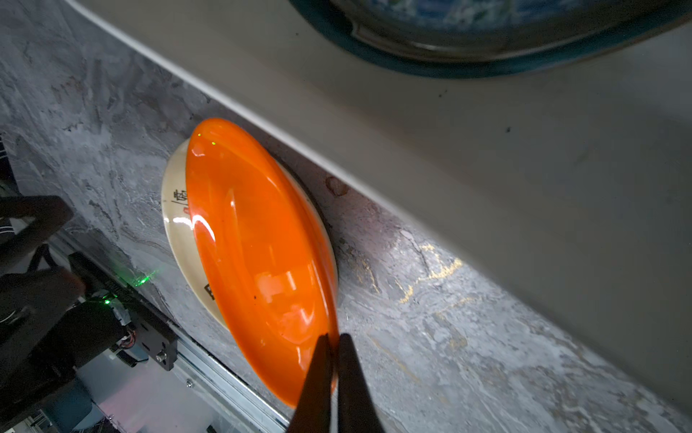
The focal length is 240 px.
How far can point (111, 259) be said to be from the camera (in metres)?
0.309

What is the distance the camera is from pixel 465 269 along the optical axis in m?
0.128

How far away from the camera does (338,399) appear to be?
66 millimetres

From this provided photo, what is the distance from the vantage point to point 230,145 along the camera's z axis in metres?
0.123

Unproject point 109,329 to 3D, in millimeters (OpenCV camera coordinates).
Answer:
(-280, 138, 300)

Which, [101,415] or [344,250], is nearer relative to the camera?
[344,250]

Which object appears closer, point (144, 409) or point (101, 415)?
point (144, 409)

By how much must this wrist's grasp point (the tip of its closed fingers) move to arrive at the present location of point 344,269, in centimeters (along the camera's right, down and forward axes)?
(0.7, -1.4, 6.7)

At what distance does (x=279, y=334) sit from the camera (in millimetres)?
160

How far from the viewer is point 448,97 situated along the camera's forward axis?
0.105 meters

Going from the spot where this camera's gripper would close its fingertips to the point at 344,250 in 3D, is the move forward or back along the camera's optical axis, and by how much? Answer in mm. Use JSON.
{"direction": "forward", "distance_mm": 62}

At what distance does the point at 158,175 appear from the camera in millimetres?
211

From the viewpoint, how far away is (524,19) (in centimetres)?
6.9

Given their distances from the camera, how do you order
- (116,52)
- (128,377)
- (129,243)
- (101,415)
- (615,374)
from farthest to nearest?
(101,415) → (128,377) → (129,243) → (116,52) → (615,374)

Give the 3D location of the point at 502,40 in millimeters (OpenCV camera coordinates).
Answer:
(50, -48, 72)

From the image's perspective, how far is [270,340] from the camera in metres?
0.165

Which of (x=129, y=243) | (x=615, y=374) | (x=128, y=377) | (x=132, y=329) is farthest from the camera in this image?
(x=128, y=377)

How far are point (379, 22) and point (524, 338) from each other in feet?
0.511

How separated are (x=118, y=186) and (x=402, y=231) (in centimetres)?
28.0

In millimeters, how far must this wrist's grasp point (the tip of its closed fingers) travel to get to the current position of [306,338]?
56

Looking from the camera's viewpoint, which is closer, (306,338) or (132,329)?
(306,338)

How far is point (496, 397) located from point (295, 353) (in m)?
0.124

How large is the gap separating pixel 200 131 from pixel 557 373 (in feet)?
0.727

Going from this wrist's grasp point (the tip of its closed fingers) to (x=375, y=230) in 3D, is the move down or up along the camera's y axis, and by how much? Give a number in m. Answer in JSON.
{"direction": "up", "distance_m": 0.039}

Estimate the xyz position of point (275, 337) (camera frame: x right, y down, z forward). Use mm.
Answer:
(-40, 80, 162)

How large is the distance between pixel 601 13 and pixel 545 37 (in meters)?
0.012

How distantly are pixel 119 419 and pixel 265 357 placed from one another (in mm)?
702
